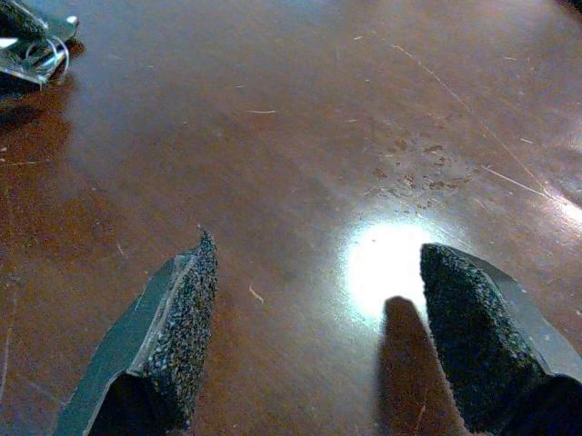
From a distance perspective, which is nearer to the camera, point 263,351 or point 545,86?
point 263,351

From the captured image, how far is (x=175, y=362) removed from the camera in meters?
0.072

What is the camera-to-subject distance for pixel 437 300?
0.096m

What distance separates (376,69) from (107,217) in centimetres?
15.7

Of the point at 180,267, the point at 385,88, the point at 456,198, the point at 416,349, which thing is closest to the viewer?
the point at 180,267

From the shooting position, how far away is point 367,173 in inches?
6.04

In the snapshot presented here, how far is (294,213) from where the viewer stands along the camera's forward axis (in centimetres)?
13.6

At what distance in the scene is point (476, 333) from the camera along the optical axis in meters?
0.079

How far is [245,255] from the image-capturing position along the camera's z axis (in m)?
0.124

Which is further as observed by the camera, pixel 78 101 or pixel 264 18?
pixel 264 18

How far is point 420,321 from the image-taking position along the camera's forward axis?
0.376 ft

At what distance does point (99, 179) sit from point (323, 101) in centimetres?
10.7

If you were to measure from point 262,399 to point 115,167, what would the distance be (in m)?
0.100

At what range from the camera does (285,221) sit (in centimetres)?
13.4

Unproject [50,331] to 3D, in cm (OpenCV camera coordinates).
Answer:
(-6.7, 3.2, 10.3)

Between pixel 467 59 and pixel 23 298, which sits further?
pixel 467 59

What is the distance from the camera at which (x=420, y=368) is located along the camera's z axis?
0.346 feet

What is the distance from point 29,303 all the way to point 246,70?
14.2 centimetres

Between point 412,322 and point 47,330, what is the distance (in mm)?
106

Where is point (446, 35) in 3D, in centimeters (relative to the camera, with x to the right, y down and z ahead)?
(9.8, -11.4, 23.2)

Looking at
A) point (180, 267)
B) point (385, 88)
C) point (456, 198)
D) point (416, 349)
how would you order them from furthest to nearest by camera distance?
1. point (385, 88)
2. point (456, 198)
3. point (416, 349)
4. point (180, 267)

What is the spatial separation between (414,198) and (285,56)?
0.111 meters

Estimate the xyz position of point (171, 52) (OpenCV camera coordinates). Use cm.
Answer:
(-6.4, -8.7, 19.6)
